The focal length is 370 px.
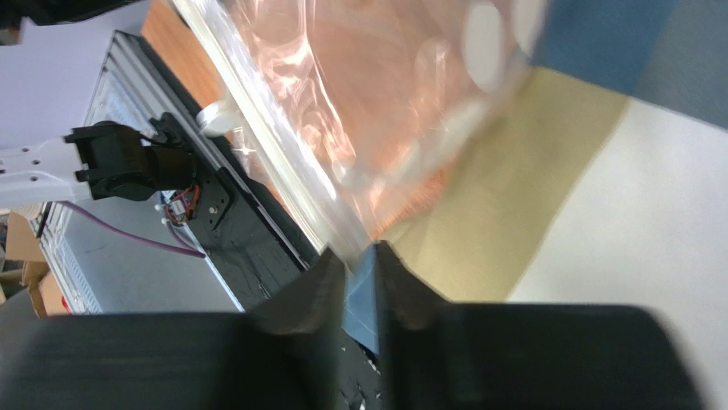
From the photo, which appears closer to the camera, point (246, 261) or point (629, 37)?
point (629, 37)

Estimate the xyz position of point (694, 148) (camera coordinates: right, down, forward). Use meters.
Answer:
(0.130, -0.021, 0.141)

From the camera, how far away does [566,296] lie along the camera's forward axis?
0.174 metres

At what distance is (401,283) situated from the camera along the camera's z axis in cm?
9.5

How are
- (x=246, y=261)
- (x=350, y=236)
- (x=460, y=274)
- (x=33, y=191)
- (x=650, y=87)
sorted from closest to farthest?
1. (x=350, y=236)
2. (x=650, y=87)
3. (x=460, y=274)
4. (x=33, y=191)
5. (x=246, y=261)

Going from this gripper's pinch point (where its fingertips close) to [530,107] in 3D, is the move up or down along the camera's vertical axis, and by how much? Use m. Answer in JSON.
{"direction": "up", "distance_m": 0.069}

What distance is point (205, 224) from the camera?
1.761 ft

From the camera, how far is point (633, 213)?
0.155 meters

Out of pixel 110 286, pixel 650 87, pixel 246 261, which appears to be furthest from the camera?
pixel 110 286

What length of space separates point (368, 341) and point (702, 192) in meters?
0.292

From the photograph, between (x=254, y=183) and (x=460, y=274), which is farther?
(x=254, y=183)

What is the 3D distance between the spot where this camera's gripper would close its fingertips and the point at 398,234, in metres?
0.176

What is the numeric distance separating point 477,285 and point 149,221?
593mm

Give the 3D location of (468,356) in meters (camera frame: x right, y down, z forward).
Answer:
(0.009, 0.013, 0.031)

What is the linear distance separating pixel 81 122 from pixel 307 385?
87.1cm

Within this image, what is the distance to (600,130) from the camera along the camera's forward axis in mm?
167

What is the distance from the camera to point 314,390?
0.064 metres

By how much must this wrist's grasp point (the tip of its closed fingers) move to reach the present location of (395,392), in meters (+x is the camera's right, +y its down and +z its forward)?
(0.007, 0.016, -0.085)

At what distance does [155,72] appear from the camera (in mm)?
589

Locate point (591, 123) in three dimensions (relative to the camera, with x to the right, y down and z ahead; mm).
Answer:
(109, -38, 170)

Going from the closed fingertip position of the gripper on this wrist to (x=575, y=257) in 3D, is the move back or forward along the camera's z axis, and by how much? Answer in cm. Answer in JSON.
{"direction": "forward", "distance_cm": 2.1}

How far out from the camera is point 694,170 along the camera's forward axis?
0.461 ft

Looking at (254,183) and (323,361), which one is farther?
(254,183)

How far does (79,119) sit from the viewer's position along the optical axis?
708 millimetres

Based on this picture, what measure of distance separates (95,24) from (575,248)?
77.0cm

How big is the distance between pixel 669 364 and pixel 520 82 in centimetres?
20.7

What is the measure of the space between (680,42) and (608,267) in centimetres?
9.5
